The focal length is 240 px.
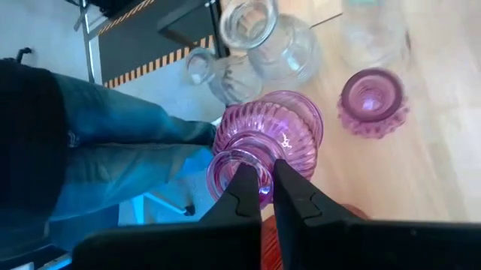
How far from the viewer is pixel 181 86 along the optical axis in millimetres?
1597

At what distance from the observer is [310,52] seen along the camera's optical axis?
0.242 meters

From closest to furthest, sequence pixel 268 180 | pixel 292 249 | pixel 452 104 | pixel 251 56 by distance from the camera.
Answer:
pixel 292 249, pixel 268 180, pixel 251 56, pixel 452 104

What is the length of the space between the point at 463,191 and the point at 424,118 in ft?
0.283

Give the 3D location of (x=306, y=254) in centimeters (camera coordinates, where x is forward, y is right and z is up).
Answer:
(5.5, 1.5, -2.7)

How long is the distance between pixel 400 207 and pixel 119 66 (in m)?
2.170

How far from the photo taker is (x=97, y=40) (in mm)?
2141

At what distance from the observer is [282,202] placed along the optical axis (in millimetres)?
73

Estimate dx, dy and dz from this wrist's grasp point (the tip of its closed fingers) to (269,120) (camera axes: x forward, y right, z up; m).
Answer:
(0.013, 0.005, 0.025)

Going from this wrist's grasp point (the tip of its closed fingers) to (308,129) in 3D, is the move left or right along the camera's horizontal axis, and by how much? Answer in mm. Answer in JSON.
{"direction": "right", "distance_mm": 26}

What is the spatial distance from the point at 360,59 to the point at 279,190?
0.244m

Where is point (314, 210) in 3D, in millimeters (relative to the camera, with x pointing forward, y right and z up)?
(64, 20, -20)

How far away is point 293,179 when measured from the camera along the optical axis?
0.086m

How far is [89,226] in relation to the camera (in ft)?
3.434

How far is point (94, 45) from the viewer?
2.155 m

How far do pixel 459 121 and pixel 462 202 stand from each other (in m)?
0.087

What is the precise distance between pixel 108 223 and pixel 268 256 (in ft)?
3.490

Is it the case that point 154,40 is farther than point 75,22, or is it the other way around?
point 75,22

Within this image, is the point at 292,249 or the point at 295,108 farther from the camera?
the point at 295,108

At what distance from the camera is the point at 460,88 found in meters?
0.262

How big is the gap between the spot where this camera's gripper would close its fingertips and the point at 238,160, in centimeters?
1.3

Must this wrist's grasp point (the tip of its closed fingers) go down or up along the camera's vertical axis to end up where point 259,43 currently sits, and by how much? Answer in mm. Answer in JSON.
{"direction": "up", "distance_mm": 87}

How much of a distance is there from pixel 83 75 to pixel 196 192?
1623 mm

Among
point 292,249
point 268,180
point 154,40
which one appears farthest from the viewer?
point 154,40

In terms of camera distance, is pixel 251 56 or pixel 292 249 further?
pixel 251 56

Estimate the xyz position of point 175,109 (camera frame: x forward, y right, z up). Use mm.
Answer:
(1618, -422, 162)

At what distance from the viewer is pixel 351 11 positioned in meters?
0.281
